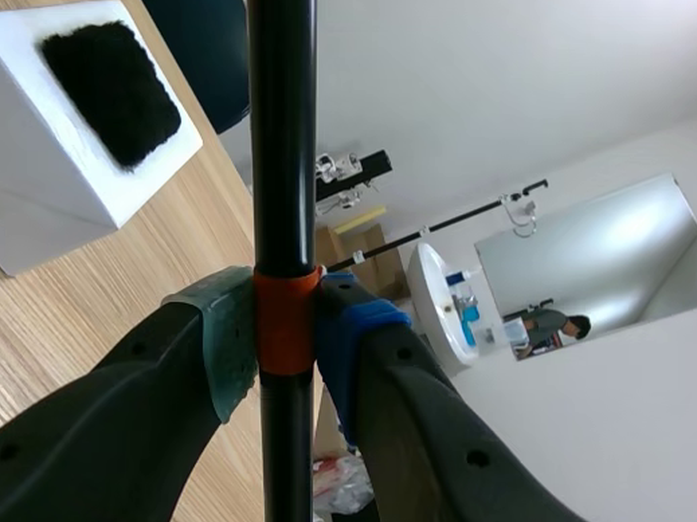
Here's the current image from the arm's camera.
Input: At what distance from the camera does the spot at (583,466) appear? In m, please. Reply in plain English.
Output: The estimated depth of the spot at (583,466) from the camera is 2.25 m.
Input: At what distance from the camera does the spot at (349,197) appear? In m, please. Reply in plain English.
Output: The estimated depth of the spot at (349,197) from the camera is 2.05 m.
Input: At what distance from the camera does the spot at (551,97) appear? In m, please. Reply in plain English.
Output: The estimated depth of the spot at (551,97) from the camera is 2.07 m.
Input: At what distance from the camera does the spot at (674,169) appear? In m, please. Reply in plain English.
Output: The estimated depth of the spot at (674,169) from the camera is 2.49 m.
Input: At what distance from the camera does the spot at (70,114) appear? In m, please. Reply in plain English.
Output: The estimated depth of the spot at (70,114) from the camera is 0.26 m.
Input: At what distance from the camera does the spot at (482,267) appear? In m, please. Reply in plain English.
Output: The estimated depth of the spot at (482,267) from the camera is 2.68 m.
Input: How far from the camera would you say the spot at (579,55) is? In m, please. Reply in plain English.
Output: The spot at (579,55) appears at a camera distance of 1.90 m.
